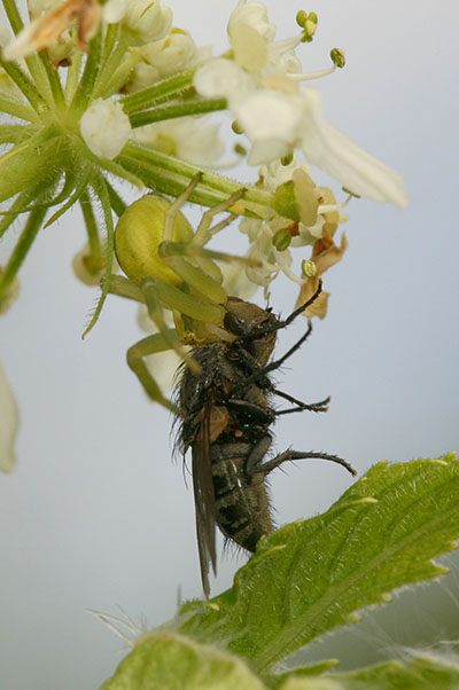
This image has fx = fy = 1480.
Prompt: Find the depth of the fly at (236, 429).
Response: It's roughly 6.5 cm from the lens.

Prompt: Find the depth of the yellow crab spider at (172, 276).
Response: It's roughly 6.3 cm from the lens.

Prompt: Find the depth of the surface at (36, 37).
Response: It's roughly 5.2 cm from the lens.

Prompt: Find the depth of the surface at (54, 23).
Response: It's roughly 5.3 cm from the lens.

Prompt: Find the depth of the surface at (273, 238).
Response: It's roughly 6.4 cm from the lens.

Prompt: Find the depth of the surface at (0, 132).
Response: It's roughly 6.3 cm from the lens.

